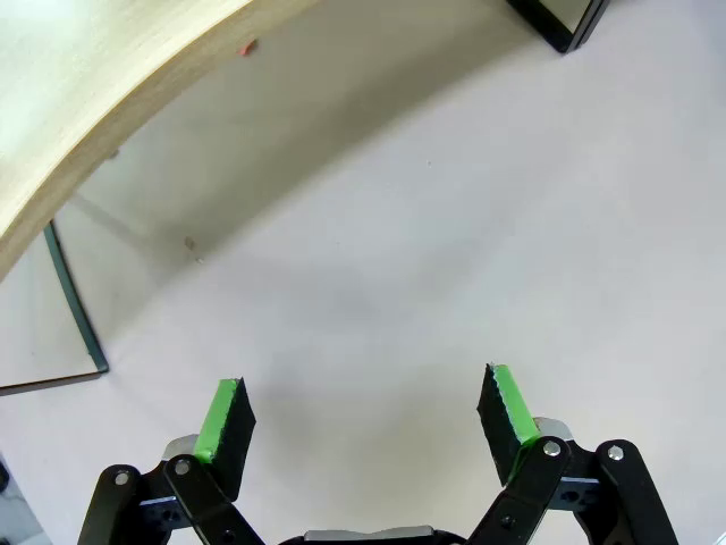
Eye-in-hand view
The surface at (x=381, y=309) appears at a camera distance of 0.235 meters.
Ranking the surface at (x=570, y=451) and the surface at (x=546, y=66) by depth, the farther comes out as the surface at (x=546, y=66).
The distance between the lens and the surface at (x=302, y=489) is 0.233 meters.
